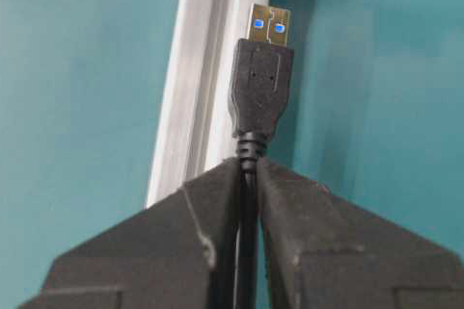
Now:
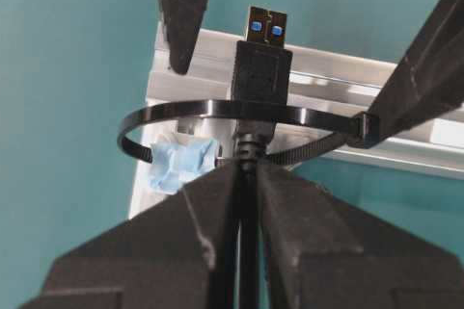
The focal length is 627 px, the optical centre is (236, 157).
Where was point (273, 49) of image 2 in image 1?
moved
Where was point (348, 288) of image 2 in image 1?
on the gripper
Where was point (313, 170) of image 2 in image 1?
out of view
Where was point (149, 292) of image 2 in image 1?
on the gripper
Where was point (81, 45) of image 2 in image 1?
out of view
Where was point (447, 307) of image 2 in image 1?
on the gripper
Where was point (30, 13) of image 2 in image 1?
out of view
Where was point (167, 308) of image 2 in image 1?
on the gripper
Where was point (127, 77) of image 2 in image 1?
out of view
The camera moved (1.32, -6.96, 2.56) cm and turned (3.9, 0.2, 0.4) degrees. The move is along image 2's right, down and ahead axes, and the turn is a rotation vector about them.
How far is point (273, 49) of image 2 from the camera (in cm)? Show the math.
Match in image 1: it moved, so can't triangulate
Depth by eye ≈ 16.7 cm
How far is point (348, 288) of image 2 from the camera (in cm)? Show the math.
Match in image 1: it moves with the camera, so can't triangulate
Depth by eye ≈ 7.5 cm
